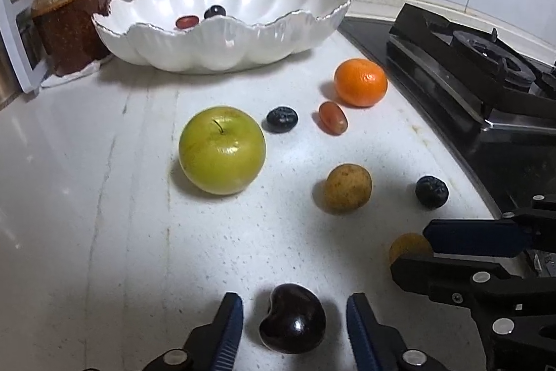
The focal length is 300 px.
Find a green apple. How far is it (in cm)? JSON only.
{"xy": [222, 150], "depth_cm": 14.3}
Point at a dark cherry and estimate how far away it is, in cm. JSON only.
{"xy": [292, 320], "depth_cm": 11.3}
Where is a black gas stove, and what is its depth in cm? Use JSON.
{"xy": [486, 84], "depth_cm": 21.8}
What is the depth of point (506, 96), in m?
0.21
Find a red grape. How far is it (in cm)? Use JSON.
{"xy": [332, 117], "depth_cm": 20.8}
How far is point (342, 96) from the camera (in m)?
0.23
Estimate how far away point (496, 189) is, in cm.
18.9
